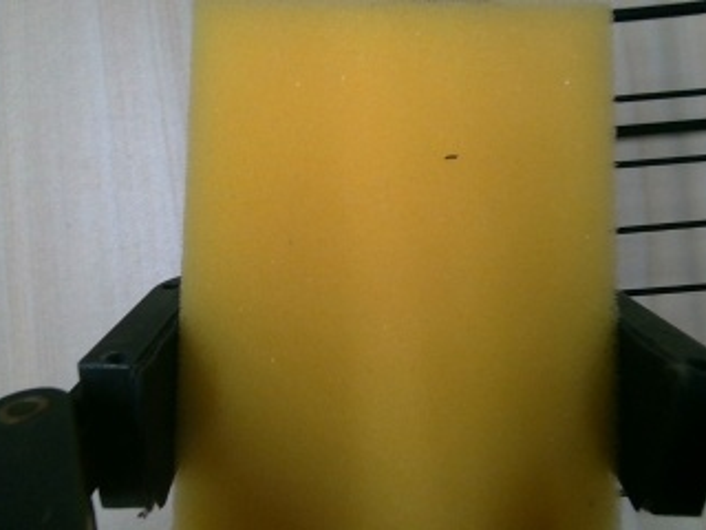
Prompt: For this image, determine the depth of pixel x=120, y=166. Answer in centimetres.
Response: 16 cm

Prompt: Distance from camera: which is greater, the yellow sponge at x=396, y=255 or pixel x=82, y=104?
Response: Pixel x=82, y=104

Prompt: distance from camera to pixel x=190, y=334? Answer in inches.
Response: 3 in

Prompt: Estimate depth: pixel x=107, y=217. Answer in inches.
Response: 6 in

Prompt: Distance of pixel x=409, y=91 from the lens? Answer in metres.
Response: 0.06 m

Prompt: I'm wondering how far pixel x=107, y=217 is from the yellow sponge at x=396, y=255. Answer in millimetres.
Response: 137 mm

